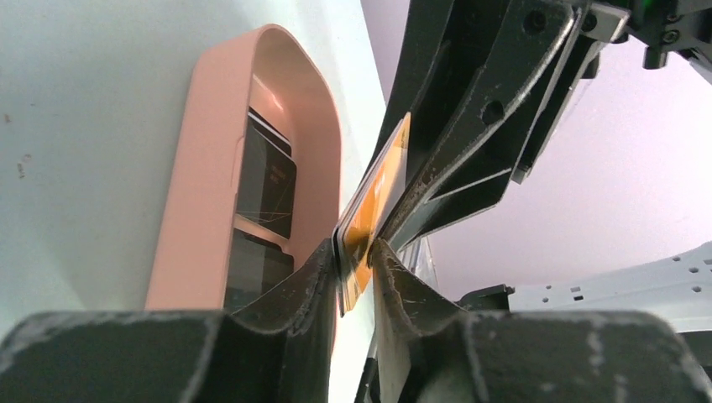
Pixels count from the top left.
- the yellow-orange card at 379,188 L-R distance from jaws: 10mm to the right
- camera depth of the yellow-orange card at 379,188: 138mm
